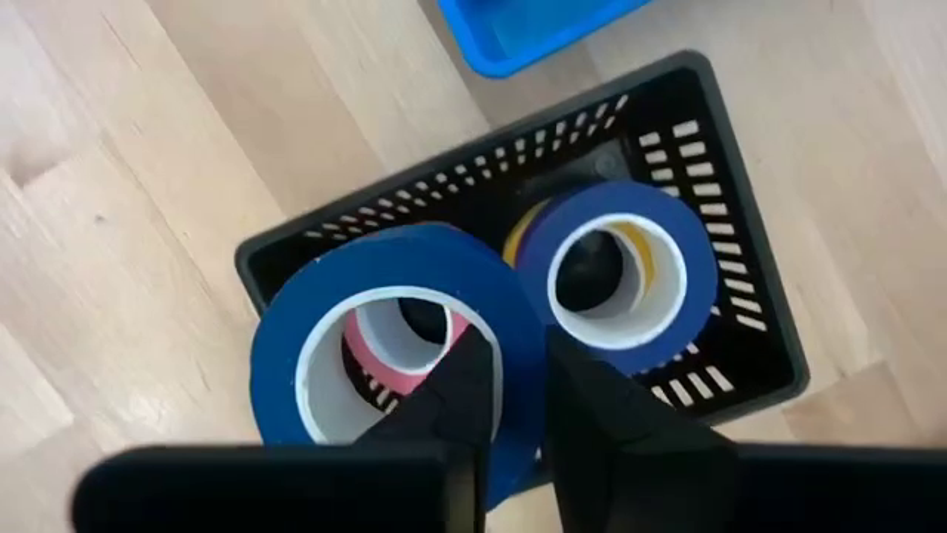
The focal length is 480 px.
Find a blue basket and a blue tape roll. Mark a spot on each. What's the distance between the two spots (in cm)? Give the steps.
Blue basket: pixel (511, 31), depth ≈ 18.4 cm
Blue tape roll: pixel (632, 200), depth ≈ 14.6 cm
Gap across the image ≈ 7.8 cm
Depth gap = 18.4 − 14.6 = 3.8 cm
Distance = √(gap across the image² + depth gap²) = √(7.8² + 3.8²) = 8.7 cm
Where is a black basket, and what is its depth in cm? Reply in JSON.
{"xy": [642, 128], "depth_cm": 17.6}
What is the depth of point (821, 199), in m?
0.189
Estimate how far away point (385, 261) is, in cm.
9.5
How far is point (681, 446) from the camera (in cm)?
5.7
